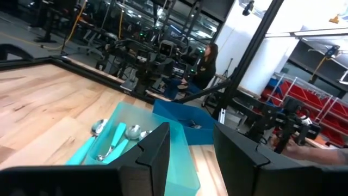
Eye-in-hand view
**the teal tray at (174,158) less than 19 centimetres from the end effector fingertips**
No.

